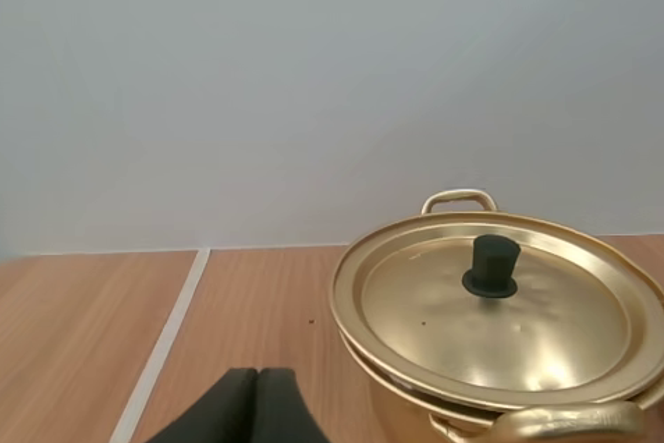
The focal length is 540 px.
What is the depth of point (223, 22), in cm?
40.9
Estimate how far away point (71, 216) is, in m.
0.502
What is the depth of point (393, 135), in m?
0.447
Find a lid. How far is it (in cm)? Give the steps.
Pixel: (489, 309)
Edges: (348, 249), (656, 377)
Span in the image = √((656 − 348)² + (377 − 249)²) = 334 px
Real span ≈ 16.8 cm
Distance from the camera = focal length × real span ÷ span in the image = 540 × 16.8 ÷ 334 = 27.2 cm
